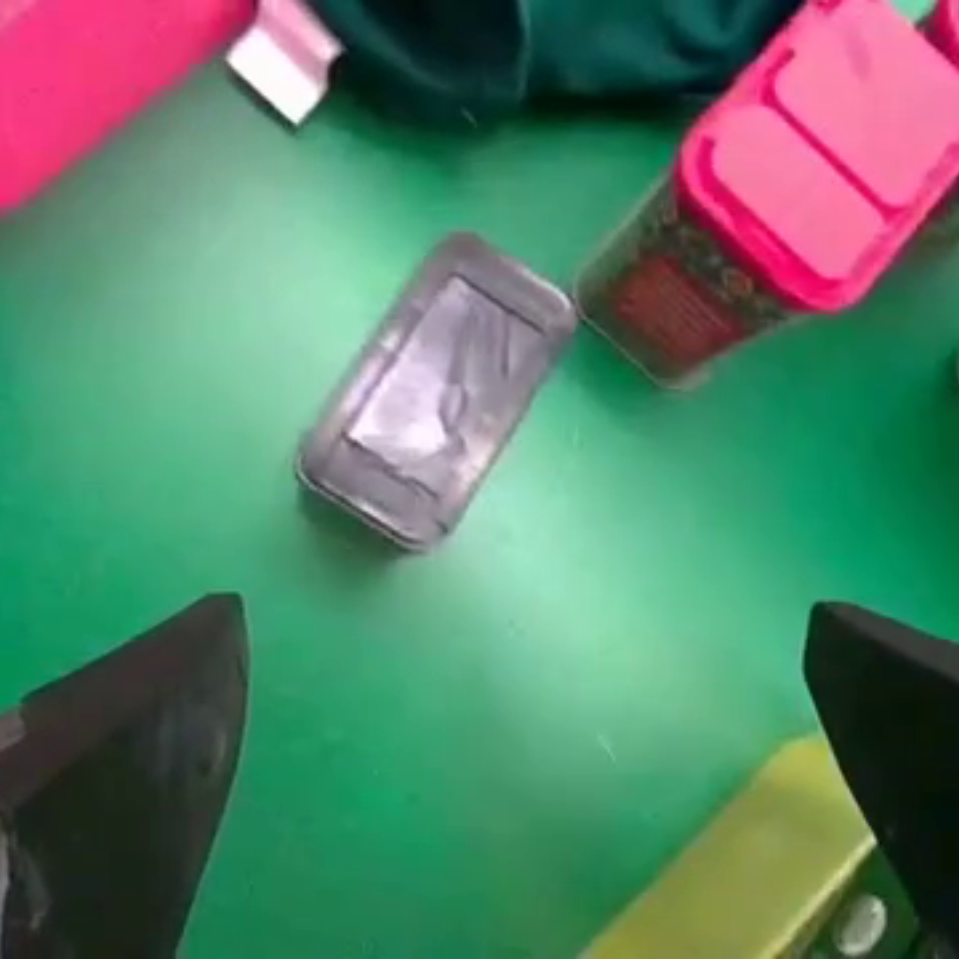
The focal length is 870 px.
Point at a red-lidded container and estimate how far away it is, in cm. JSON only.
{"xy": [832, 147], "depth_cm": 17.6}
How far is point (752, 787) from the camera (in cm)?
24.2
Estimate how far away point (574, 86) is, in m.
0.238
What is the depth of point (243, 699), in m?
0.104
